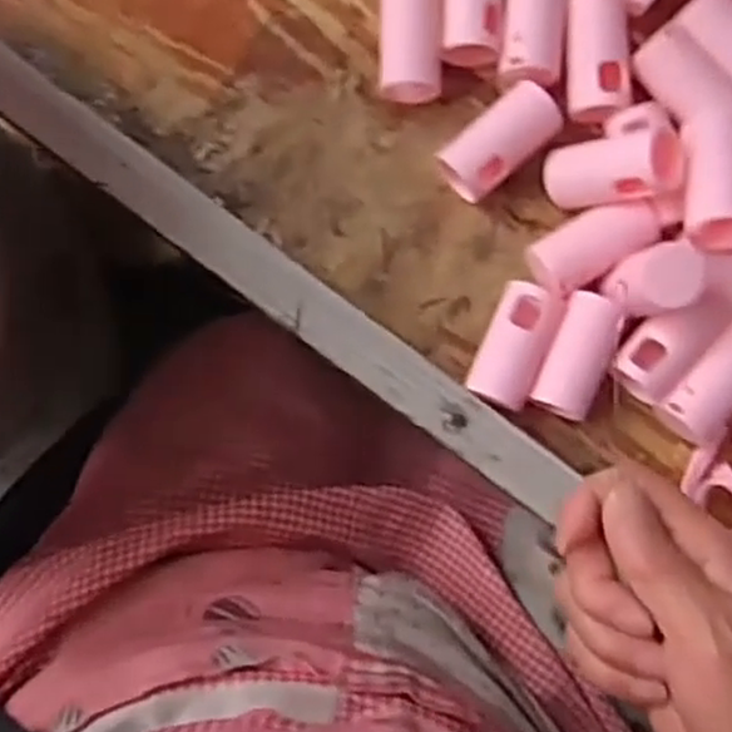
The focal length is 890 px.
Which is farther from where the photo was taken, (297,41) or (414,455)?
(414,455)

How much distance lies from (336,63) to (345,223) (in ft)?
0.286

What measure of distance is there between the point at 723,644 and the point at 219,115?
349 millimetres

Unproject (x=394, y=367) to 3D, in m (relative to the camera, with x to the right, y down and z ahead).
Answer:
(0.014, 0.001, 0.454)

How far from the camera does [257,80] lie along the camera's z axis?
1.554 feet

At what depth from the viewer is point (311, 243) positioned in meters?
0.472

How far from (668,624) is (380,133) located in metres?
0.291

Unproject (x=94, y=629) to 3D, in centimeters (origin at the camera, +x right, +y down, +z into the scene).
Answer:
(-13.7, 13.2, 44.1)

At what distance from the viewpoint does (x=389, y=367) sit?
1.488 feet

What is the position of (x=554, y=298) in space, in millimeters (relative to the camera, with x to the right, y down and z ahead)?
(95, -35, 455)

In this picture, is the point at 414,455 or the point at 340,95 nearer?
the point at 340,95

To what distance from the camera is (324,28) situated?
1.564ft

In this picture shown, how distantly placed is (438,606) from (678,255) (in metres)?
0.217

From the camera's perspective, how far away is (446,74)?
1.545ft

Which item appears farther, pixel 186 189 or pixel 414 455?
pixel 414 455

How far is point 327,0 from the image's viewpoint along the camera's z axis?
1.569 ft

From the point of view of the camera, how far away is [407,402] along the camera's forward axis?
45.2cm

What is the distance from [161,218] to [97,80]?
0.091 meters

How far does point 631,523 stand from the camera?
313mm

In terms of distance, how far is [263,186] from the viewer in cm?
47.1

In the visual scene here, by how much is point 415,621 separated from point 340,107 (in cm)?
27.5
